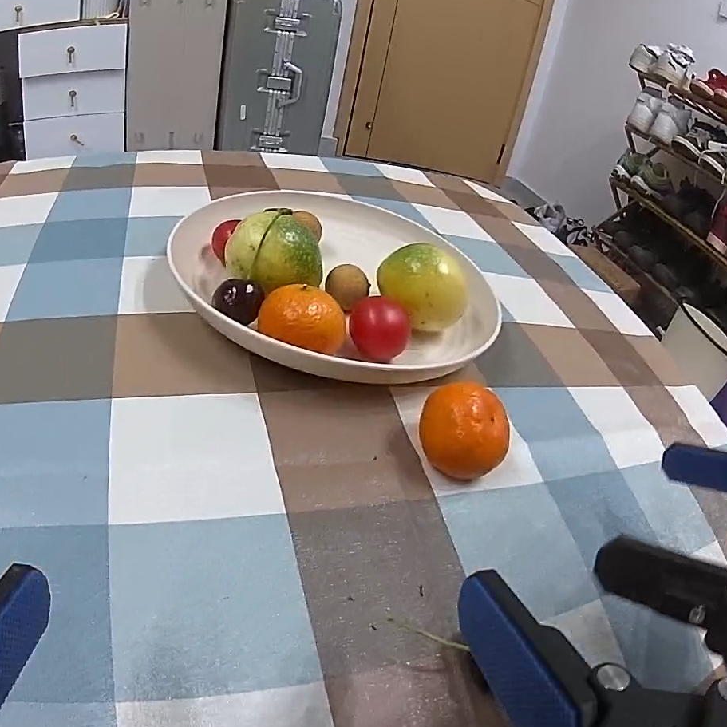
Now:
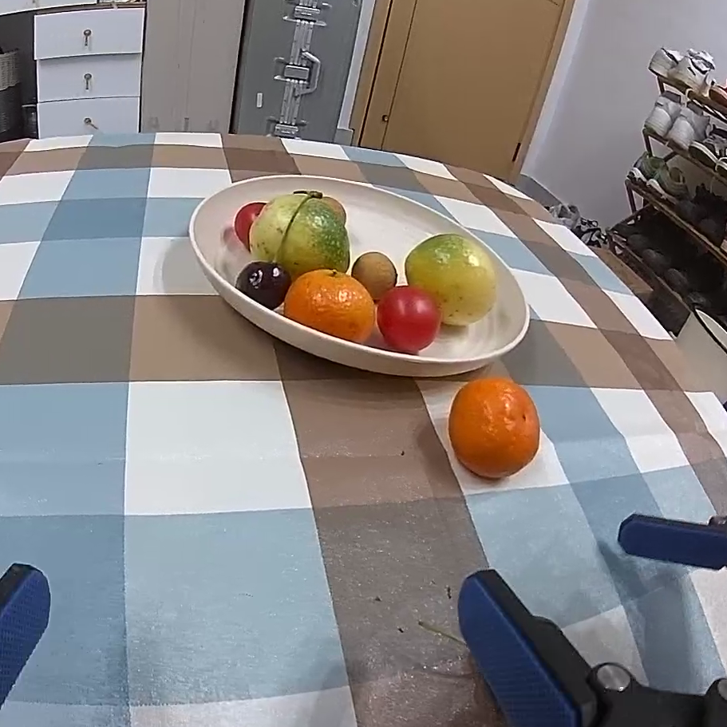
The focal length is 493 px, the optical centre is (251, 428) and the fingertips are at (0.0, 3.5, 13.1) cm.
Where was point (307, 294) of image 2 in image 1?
[278, 309]
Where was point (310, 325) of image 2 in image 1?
[282, 339]
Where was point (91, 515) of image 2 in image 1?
[78, 526]
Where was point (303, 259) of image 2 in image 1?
[276, 275]
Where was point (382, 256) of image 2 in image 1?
[354, 268]
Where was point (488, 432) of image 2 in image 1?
[456, 434]
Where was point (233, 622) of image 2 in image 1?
[214, 624]
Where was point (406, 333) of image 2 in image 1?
[377, 342]
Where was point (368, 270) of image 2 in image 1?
[340, 282]
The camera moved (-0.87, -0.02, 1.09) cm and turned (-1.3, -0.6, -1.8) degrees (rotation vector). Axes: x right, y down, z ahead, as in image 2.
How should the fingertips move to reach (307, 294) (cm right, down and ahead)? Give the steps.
Match in image 1: (278, 309)
Lens distortion: small
With the camera's turn undone = (278, 309) rotated by (1.3, 0.6, 1.8) degrees = (287, 298)
Shift in x = 287 − 307 = -20 px
Pixels from centre = 287 − 251 = 36 px
Depth = (focal length × move right − pixels from centre × move ahead) / shift = (493 × (-0.87) − 36 × 1.09) / (-20) = (-428.91 − 39.24) / (-20) = -468.15 / (-20) = 23.4 cm
Right of the camera ≈ 2.7 cm
Down from the camera ≈ -6.6 cm
Offset = (right, down, depth) − fingertips = (2.7, -6.6, 23.4) − (0.0, 3.5, 13.1) = (2.7, -10.1, 10.3) cm
Between the fingers? no
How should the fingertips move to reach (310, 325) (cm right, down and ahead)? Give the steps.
Match in image 1: (282, 339)
Lens distortion: small
With the camera's turn undone = (282, 339) rotated by (1.3, 0.6, 1.8) degrees = (290, 328)
Shift in x = 290 − 310 = -20 px
Pixels from centre = 290 − 251 = 39 px
Depth = (focal length × move right − pixels from centre × move ahead) / shift = (493 × (-0.87) − 39 × 1.09) / (-20) = (-428.91 − 42.51) / (-20) = -471.42 / (-20) = 23.6 cm
Right of the camera = (x − centre x) × depth / focal length = (310 − 251) × 23.6 / 493 = 2.8 cm
Down from the camera = (y − centre y) × depth / focal length = (325 − 428) × 23.6 / 493 = -4.9 cm
Offset = (right, down, depth) − fingertips = (2.8, -4.9, 23.6) − (0.0, 3.5, 13.1) = (2.8, -8.4, 10.5) cm
Between the fingers? no
